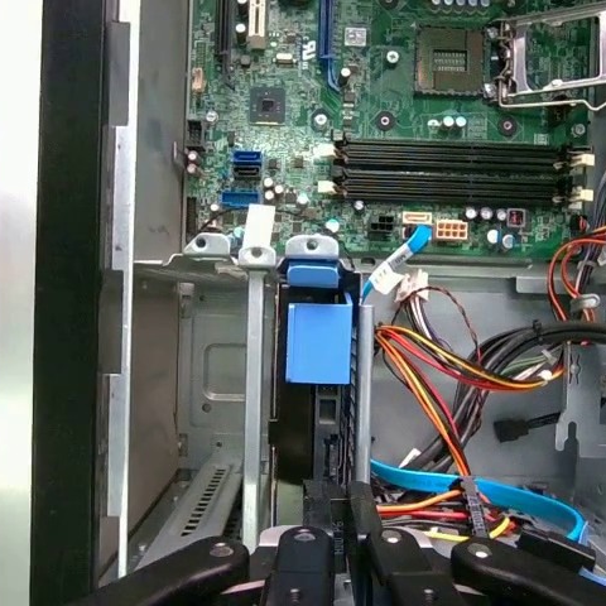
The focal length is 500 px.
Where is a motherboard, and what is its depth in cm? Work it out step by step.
Position in the image: (351, 114)
Opposite edges: (187, 129), (586, 129)
Size in pixels = 586 - 187 = 399 px
Real size: about 24.1 cm
Depth = focal length * real size / size in pixels = 500 * 24.1 / 399 = 30.2 cm
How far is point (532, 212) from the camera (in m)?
0.303
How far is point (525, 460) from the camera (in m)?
0.320
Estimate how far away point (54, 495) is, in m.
0.147
